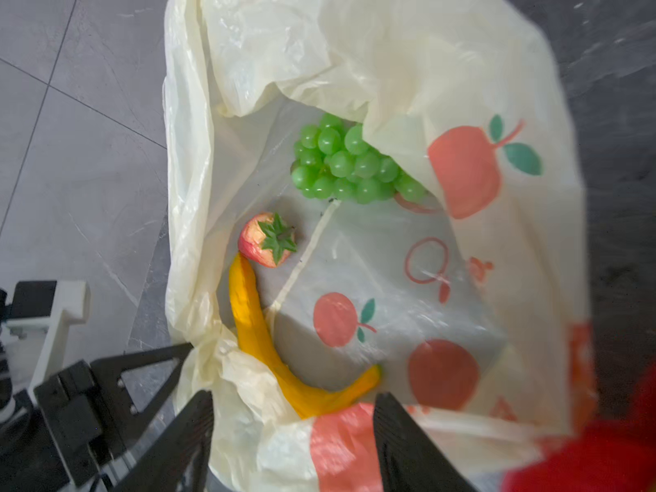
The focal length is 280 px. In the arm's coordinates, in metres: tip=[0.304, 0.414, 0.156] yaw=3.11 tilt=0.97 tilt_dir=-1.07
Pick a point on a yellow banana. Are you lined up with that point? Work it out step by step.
Yellow banana: pixel (312, 402)
Spot straight below the gripper: (405, 370)
Error right in the image: about -0.059 m
Error up in the image: about -0.020 m
Image right, in the arm's axes = (cos(yaw), sin(yaw)) = (cos(3.11), sin(3.11)) = (-1.000, 0.032)
Image up, in the arm's axes = (-sin(yaw), cos(yaw)) = (-0.032, -1.000)
Move = error right * image right + error up * image up = -0.059 * (-1.000, 0.032) + (-0.020) * (-0.032, -1.000) = (0.060, 0.018) m
New position = tip + move = (0.304, 0.414) + (0.060, 0.018) = (0.364, 0.432) m
Distance to move = sqrt(0.060^2 + 0.018^2) = 0.063 m
Lined up (within 0.02 m)? 0.063 >= 0.02, so no
